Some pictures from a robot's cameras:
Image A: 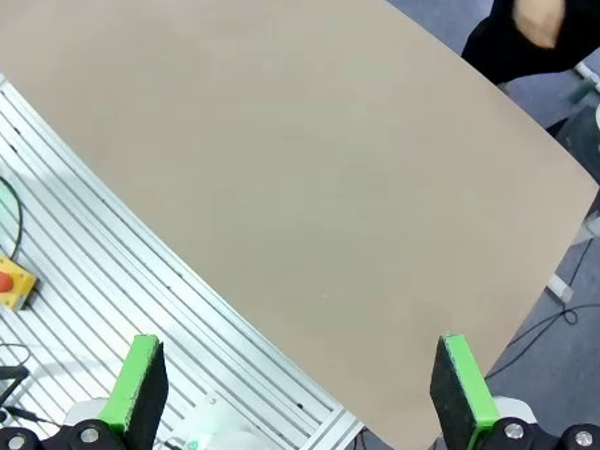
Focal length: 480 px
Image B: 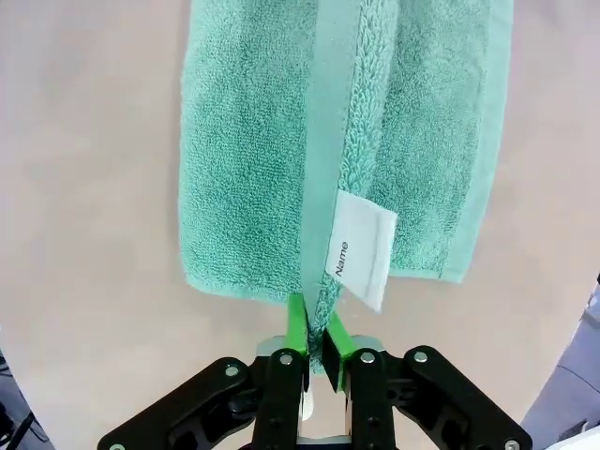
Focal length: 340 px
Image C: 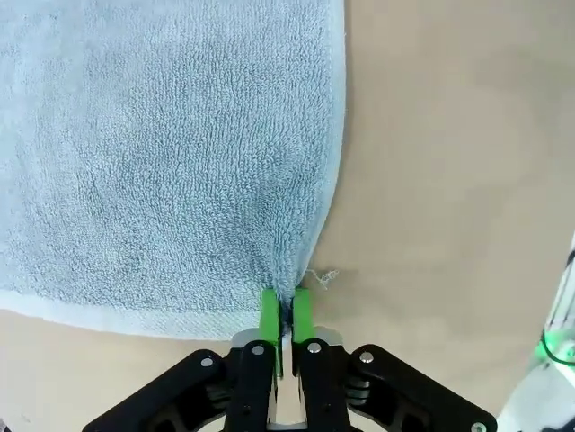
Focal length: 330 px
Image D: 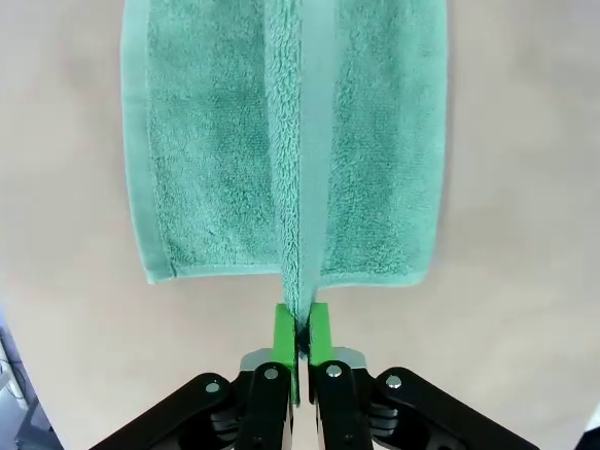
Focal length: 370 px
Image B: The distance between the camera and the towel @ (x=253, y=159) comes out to eighteen centimetres.
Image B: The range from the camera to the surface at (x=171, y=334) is twenty-three centimetres.
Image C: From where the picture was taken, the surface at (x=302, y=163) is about fourteen centimetres away.
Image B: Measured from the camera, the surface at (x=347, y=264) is twelve centimetres away.
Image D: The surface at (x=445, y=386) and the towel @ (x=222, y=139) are twenty-four centimetres apart.
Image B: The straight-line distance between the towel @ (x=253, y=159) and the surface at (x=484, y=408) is sixteen centimetres.
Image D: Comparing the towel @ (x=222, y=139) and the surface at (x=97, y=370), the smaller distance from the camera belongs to the towel @ (x=222, y=139).
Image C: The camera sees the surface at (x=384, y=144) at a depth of thirteen centimetres.
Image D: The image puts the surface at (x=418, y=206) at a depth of twenty-two centimetres.
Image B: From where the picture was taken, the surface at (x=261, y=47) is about sixteen centimetres away.
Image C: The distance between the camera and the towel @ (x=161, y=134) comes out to fourteen centimetres.
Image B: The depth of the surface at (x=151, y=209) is twenty centimetres.
